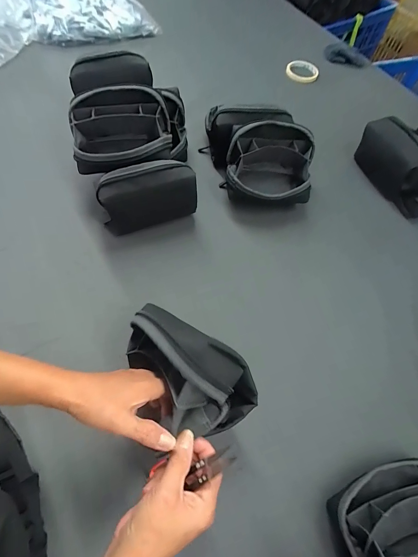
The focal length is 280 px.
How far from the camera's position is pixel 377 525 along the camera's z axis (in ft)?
1.02

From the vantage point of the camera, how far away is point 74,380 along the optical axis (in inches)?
10.54

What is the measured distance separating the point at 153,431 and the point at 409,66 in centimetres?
214.0

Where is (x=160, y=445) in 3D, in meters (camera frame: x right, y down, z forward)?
(-0.044, 0.153, 0.256)

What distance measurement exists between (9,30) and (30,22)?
7.3cm

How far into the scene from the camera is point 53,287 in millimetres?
559

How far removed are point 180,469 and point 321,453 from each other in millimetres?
299

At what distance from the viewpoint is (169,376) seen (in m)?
0.28

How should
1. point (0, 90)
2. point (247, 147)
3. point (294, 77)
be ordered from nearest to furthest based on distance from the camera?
point (247, 147)
point (0, 90)
point (294, 77)

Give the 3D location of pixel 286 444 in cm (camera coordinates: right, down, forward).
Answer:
(12.9, 27.7, 46.7)

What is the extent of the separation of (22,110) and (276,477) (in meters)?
1.05

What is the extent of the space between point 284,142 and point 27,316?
618mm

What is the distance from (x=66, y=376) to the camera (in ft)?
0.88

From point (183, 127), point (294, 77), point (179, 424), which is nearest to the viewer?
point (179, 424)

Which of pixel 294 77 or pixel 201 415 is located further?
pixel 294 77

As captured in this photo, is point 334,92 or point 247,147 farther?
point 334,92

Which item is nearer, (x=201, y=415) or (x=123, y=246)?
(x=201, y=415)

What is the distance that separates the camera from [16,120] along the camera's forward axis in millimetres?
784

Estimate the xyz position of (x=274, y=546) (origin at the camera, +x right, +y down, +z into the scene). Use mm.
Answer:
(91, 374, 391)

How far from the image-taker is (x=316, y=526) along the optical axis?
0.39m

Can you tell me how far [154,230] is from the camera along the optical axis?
0.55 m

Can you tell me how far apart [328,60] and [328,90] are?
0.18 metres

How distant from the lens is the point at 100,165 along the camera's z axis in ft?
1.54
